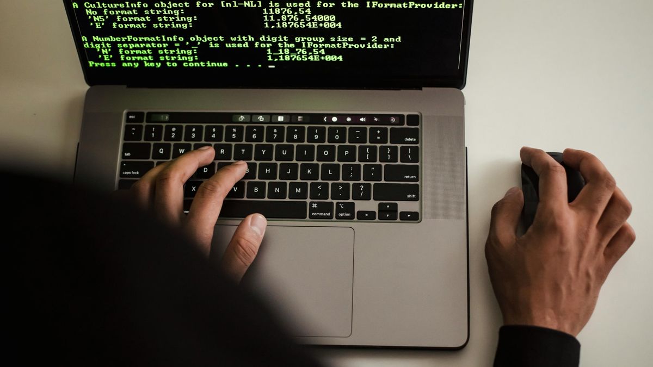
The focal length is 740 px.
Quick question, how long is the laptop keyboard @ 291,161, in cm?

about 28.0 cm

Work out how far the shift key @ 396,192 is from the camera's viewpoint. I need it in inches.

about 26.6 in

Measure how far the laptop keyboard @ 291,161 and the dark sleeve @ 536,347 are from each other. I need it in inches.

about 10.6 in

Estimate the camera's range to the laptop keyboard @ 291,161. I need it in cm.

about 68.9 cm

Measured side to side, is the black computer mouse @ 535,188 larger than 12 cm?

no

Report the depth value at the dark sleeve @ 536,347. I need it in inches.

about 23.5 in

